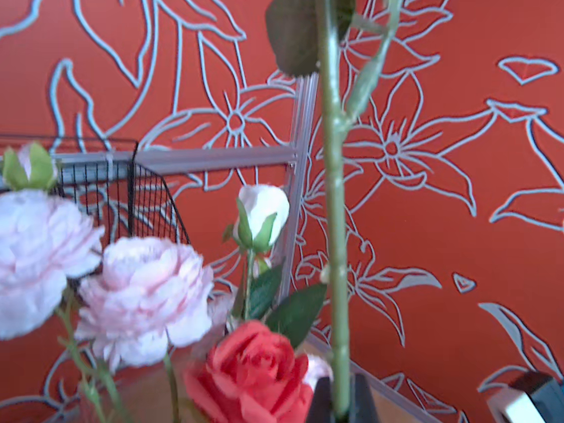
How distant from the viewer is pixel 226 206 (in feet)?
2.426

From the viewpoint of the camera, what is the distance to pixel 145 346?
0.213 meters

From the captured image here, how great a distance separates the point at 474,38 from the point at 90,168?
2.045 feet

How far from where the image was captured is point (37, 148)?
0.248m

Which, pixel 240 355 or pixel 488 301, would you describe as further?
pixel 488 301

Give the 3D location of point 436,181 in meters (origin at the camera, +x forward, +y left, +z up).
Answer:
(0.607, -0.298, 0.055)

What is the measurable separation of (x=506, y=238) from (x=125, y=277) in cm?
57.9

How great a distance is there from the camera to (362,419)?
0.074 meters

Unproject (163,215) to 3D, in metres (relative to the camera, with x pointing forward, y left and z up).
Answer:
(0.644, 0.201, -0.005)

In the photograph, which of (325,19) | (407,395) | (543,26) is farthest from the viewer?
(407,395)

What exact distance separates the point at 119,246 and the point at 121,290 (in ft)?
0.122

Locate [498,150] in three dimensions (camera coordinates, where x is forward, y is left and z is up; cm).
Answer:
(52.2, -37.1, 9.7)

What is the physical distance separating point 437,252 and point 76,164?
604 mm

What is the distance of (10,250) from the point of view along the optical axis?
0.623ft

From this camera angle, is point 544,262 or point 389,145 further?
point 389,145

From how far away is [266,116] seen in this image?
738mm

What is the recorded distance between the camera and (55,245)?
201 millimetres

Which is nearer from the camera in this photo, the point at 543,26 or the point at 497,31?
the point at 543,26

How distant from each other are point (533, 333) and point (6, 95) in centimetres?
82.3

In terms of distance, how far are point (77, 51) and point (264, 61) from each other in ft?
1.048

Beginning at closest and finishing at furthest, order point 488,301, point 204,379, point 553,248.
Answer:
point 204,379, point 553,248, point 488,301

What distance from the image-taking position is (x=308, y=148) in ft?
2.674

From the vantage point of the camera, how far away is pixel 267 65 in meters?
0.697
